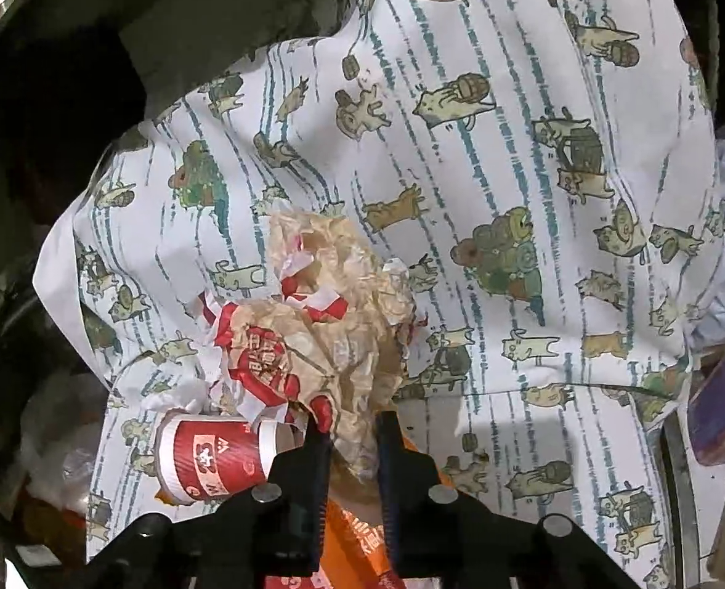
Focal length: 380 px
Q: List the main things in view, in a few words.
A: patterned white cloth, crumpled paper, red and white cup, orange packaging, black gripper
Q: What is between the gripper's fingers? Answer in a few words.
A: crumpled brown paper
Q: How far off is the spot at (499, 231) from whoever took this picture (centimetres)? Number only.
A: 24.0
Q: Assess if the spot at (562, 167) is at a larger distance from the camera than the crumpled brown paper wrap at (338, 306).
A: Yes.
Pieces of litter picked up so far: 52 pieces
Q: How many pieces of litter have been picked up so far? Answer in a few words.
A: 52 pieces
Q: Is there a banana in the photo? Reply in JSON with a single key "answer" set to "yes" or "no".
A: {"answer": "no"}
